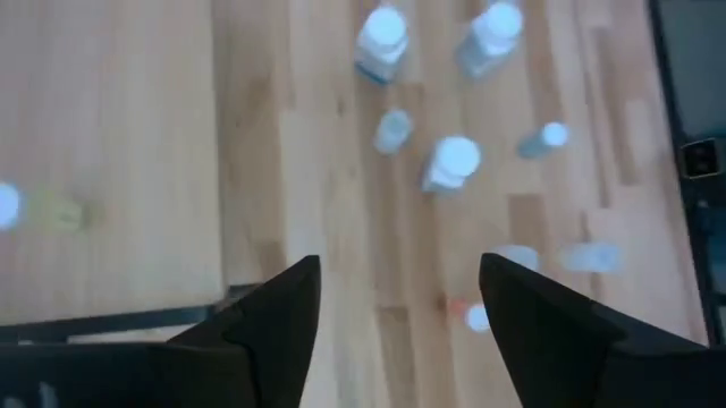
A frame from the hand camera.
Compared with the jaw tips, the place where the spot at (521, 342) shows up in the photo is lower.
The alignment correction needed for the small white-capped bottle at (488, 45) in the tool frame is 12.0 cm to the right and 8.5 cm up.
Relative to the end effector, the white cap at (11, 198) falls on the left.
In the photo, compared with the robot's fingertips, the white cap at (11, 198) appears higher.
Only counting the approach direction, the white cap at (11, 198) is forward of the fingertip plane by 8.6 cm.
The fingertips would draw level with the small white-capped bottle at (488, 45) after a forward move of 33.4 cm.
